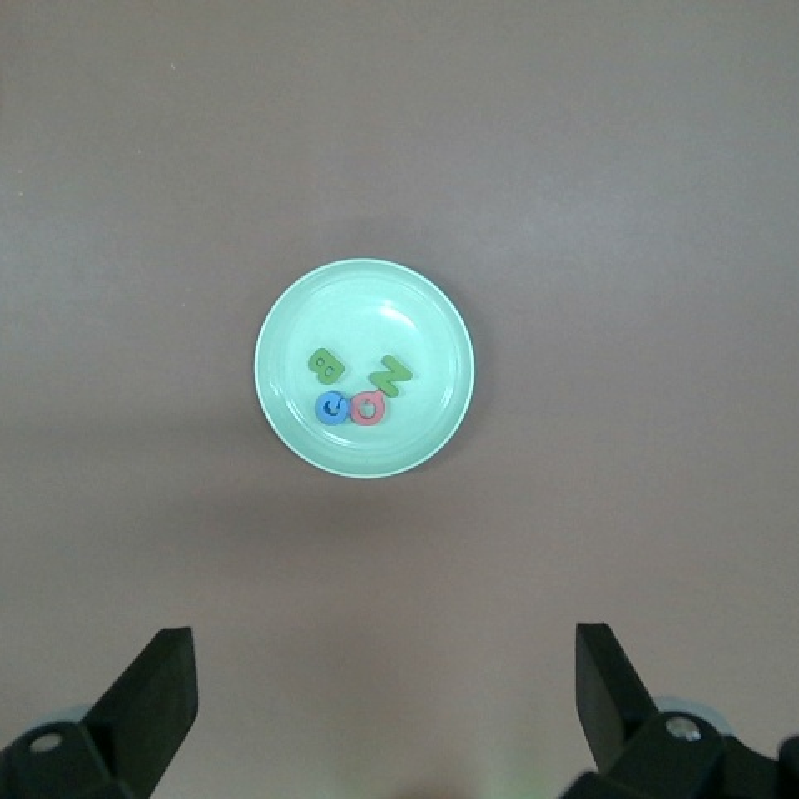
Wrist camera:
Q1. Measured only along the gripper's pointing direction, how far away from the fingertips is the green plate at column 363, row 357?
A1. Something like 44.1 centimeters.

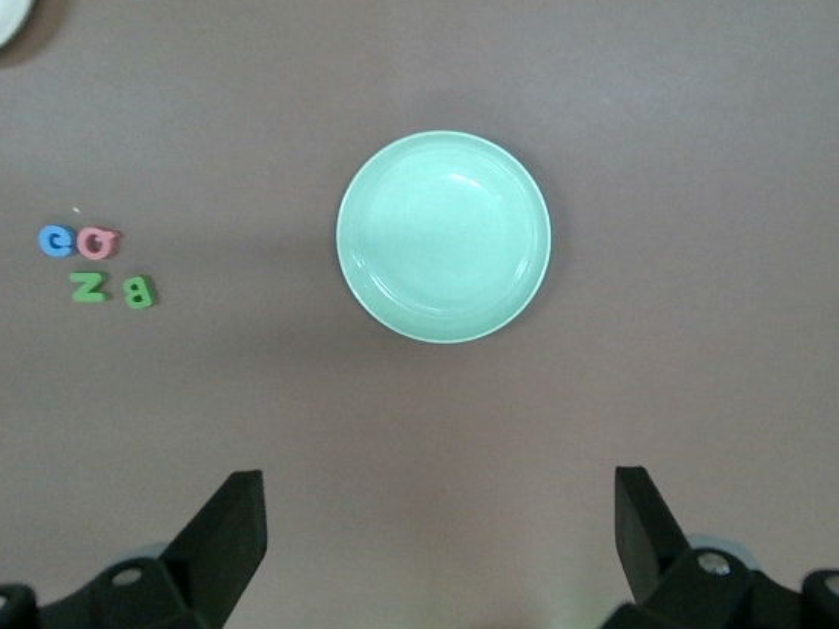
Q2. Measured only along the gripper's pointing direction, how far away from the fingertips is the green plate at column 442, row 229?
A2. Something like 41.0 centimeters.

